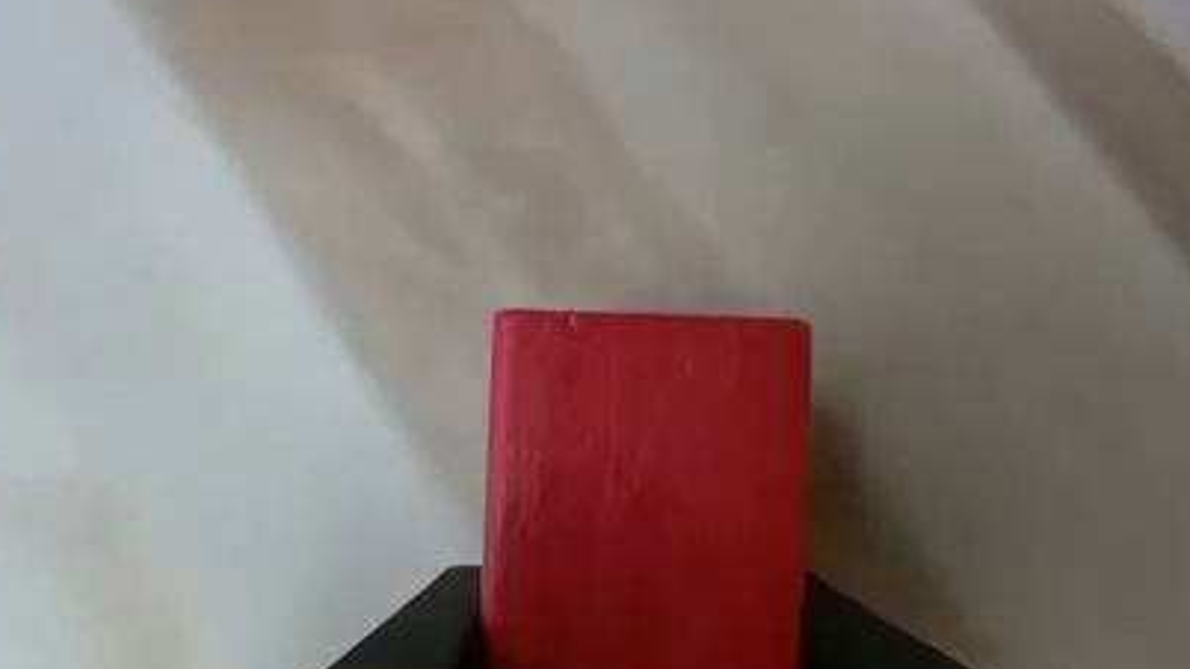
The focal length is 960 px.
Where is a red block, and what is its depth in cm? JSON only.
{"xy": [646, 631], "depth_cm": 8.1}
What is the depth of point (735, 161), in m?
0.120
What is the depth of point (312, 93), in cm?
13.4
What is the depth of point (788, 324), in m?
0.082
